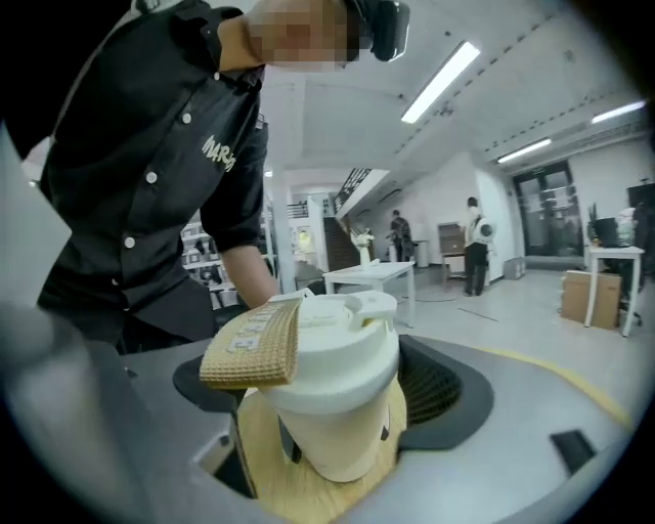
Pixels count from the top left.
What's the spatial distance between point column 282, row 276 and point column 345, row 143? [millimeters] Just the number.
2742

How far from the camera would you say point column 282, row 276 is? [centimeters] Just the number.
270.0

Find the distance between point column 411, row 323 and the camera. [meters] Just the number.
1.719

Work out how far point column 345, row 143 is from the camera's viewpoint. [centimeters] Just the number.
249.5

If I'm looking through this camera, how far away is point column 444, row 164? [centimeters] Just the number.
276.7

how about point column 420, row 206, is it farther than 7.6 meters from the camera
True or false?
False

